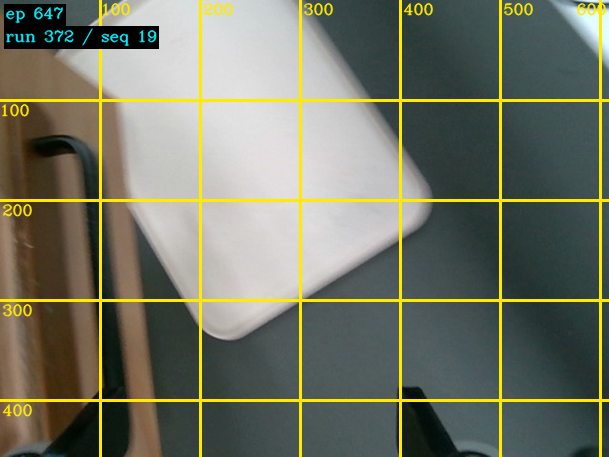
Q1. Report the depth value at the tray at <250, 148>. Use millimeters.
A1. About 500 mm

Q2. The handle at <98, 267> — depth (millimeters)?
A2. About 211 mm

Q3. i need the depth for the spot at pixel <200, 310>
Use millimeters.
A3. About 496 mm

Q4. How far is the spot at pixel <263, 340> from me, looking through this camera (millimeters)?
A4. About 487 mm

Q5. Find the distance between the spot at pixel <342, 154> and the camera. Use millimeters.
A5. About 489 mm

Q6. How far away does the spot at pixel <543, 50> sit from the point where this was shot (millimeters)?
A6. About 471 mm

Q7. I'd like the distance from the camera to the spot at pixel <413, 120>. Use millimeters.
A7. About 482 mm

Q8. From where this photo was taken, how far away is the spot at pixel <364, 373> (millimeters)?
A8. About 471 mm

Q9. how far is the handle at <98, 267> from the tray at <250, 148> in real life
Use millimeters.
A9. About 310 mm

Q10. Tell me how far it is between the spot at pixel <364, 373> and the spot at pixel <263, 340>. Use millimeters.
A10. About 110 mm

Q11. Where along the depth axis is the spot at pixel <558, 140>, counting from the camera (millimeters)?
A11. About 464 mm

